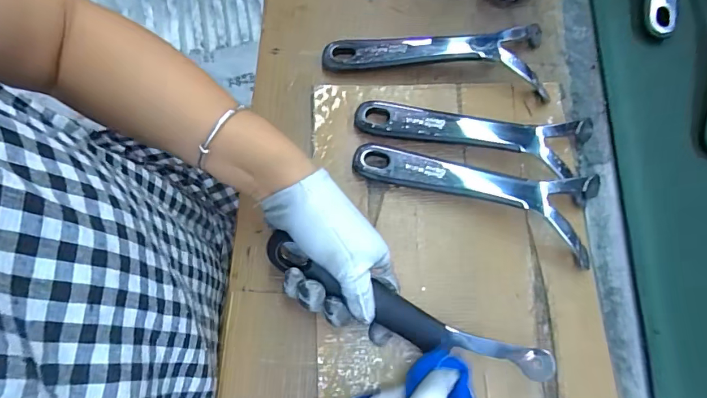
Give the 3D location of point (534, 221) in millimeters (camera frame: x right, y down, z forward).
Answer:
(165, 21, 390)

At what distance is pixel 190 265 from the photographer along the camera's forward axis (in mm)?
289

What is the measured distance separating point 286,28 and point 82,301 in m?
0.334

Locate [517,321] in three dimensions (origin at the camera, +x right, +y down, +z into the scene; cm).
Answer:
(13.8, 10.3, 36.1)

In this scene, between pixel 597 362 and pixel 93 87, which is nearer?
pixel 93 87

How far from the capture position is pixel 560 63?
0.445 metres

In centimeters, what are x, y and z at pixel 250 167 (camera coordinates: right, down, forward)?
(-7.4, -2.3, 31.0)

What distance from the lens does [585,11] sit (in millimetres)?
464

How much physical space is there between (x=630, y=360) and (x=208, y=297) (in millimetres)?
344

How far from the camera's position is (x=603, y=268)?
0.379 meters

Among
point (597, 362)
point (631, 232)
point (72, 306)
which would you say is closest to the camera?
point (72, 306)

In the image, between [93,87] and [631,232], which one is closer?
[93,87]

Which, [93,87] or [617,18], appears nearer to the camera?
[93,87]

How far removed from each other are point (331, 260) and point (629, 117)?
338 mm

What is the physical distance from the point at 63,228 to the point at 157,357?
0.087m

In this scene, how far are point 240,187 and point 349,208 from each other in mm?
85

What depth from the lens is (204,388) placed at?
0.885 ft

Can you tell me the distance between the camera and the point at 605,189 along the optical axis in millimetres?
402

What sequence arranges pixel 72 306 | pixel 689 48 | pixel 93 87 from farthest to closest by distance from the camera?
pixel 689 48 → pixel 93 87 → pixel 72 306

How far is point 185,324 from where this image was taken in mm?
247

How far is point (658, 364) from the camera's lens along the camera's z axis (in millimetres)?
355

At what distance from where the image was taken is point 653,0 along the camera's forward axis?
0.449 metres

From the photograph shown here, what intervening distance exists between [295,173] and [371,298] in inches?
4.15
